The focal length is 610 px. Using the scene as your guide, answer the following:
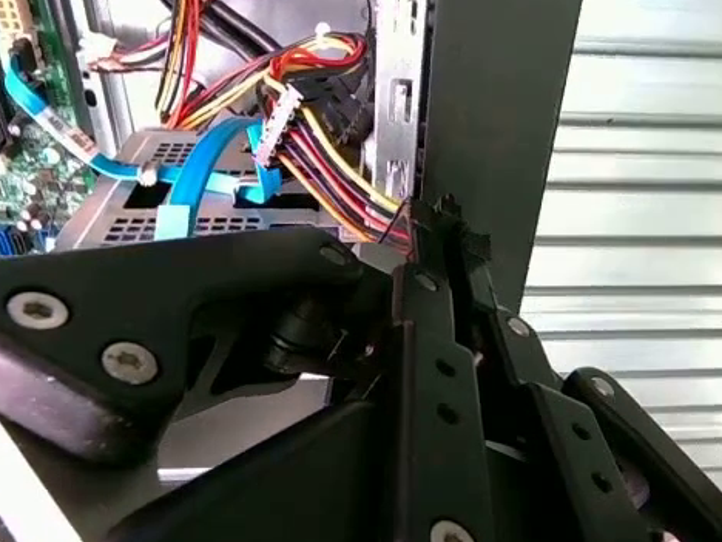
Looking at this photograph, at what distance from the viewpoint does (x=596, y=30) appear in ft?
1.056

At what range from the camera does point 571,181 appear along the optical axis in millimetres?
370

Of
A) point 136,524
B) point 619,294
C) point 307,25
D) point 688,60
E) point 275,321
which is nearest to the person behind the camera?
point 136,524

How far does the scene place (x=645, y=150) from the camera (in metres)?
0.361

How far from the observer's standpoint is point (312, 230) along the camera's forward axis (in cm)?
11.8

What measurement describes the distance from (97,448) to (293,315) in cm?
4.5

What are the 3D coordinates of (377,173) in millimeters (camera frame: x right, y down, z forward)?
(5, -28, 176)

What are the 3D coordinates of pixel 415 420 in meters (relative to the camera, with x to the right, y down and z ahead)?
(0.007, 0.019, 0.078)

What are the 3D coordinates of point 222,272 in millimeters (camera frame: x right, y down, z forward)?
(-21, 0, 94)

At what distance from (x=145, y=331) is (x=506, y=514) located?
53 millimetres

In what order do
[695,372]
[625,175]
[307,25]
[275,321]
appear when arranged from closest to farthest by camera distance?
[275,321]
[307,25]
[625,175]
[695,372]

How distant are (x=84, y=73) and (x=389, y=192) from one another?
8.55 inches

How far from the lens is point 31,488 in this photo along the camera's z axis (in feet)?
0.215

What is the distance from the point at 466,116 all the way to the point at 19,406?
0.128 meters

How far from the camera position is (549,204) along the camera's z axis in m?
0.379

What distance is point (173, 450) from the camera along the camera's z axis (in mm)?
258

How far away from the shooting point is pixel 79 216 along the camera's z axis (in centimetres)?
25.6

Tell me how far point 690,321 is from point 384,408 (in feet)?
1.390

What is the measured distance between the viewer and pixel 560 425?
92 millimetres

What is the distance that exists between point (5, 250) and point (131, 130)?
0.332 feet

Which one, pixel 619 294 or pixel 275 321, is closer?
pixel 275 321

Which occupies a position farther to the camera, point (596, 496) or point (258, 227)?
point (258, 227)

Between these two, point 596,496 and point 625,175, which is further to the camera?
point 625,175
